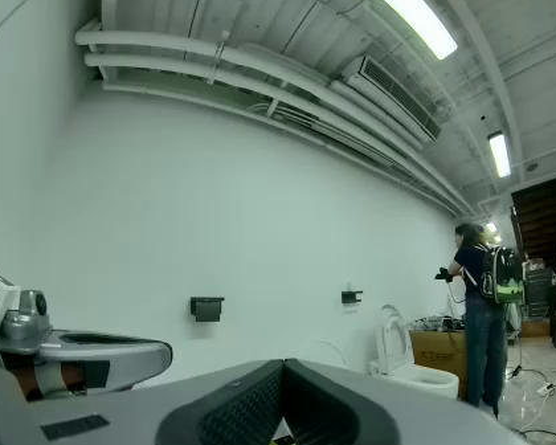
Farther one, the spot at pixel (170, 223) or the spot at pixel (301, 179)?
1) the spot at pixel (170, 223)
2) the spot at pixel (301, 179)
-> 2
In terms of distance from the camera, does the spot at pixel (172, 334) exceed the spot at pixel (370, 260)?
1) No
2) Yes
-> 1
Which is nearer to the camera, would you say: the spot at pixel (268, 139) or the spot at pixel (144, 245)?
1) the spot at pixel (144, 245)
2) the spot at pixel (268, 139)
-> 1
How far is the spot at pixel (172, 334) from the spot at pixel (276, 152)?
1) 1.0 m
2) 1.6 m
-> 2
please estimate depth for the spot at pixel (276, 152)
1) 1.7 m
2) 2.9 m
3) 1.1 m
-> 1
